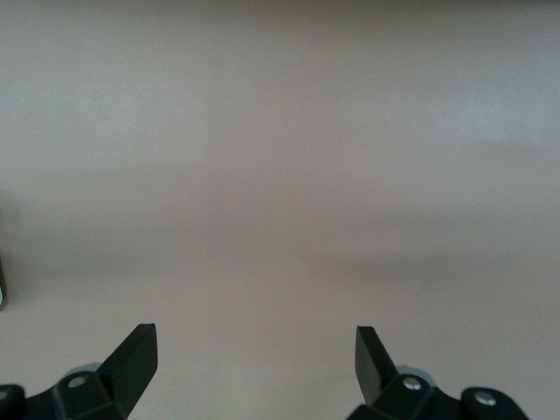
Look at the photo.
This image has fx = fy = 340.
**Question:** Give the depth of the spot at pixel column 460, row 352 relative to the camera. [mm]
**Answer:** 621 mm

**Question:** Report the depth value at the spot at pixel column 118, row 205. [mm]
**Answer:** 562 mm

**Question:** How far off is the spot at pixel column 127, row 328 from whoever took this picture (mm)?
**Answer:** 603 mm

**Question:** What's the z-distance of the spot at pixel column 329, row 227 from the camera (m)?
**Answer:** 0.574 m

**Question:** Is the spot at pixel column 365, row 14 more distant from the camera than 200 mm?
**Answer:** yes

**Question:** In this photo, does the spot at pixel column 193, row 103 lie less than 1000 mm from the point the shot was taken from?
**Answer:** yes

